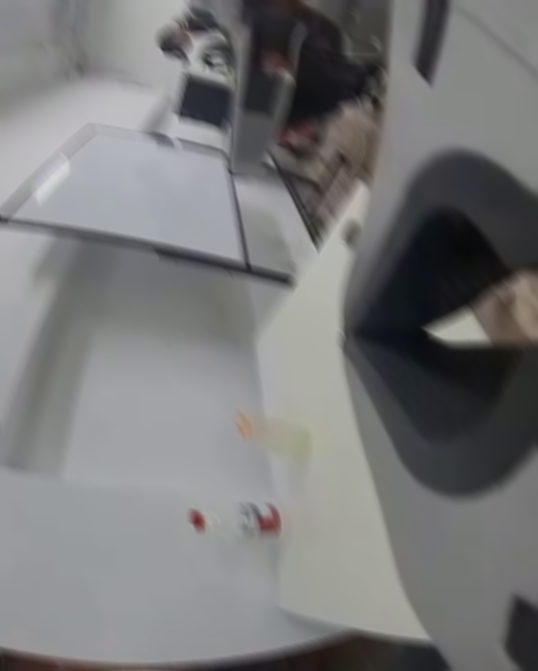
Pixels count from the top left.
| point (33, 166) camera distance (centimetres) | 121.0 |
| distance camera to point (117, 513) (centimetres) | 48.3 |
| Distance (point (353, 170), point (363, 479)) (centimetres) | 197.9 |
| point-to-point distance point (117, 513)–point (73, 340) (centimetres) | 63.9 |
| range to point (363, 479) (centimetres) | 46.2 |
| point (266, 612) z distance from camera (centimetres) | 48.8 |
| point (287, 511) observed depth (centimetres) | 58.5 |
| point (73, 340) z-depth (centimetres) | 84.9 |
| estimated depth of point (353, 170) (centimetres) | 184.9 |
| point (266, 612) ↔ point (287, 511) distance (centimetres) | 24.4 |
